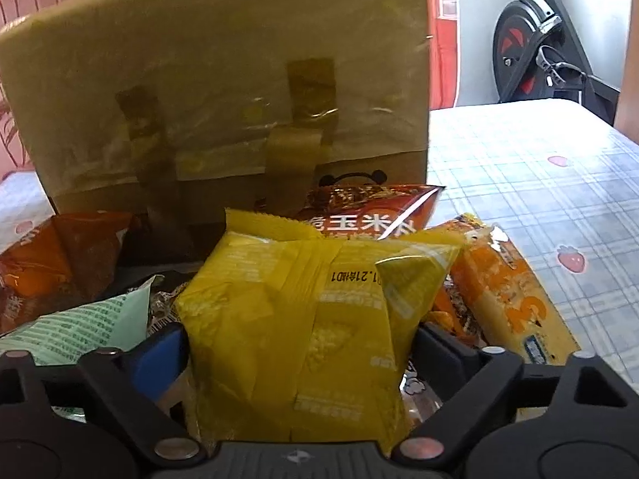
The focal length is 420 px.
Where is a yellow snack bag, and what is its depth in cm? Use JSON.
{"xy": [302, 330], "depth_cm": 11.9}
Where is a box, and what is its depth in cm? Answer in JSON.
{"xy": [219, 79], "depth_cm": 23.6}
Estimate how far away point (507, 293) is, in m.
0.209
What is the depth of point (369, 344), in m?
0.113
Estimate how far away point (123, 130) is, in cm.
25.6
